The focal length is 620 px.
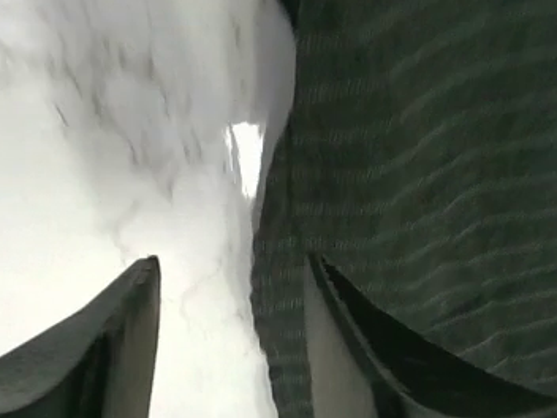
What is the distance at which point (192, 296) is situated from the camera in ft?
0.648

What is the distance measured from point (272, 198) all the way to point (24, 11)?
0.081 m

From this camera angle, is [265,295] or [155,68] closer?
[155,68]

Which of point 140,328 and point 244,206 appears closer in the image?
point 140,328

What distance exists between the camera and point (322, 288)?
0.122 metres

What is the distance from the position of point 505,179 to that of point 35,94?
5.10 inches

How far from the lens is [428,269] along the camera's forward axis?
189 mm

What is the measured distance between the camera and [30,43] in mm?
149

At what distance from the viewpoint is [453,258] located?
7.46 inches

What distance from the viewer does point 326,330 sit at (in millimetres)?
112

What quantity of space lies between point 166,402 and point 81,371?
6.04 inches

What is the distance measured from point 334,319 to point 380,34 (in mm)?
77

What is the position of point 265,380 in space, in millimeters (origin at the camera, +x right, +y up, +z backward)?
(-5, -61, -221)

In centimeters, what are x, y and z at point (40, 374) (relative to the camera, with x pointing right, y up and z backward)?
(-3.1, -2.1, -7.8)

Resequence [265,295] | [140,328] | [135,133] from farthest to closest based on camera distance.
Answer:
[265,295]
[135,133]
[140,328]

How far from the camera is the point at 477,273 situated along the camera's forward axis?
19.4 centimetres

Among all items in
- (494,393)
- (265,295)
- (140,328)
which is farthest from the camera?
(265,295)

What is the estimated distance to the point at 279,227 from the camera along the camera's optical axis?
17.8 cm

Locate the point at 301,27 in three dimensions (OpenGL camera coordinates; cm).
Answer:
(0.5, 4.4, -15.1)

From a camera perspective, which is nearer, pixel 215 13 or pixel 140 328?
pixel 140 328

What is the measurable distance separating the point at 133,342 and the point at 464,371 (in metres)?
0.056

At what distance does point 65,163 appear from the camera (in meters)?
0.168
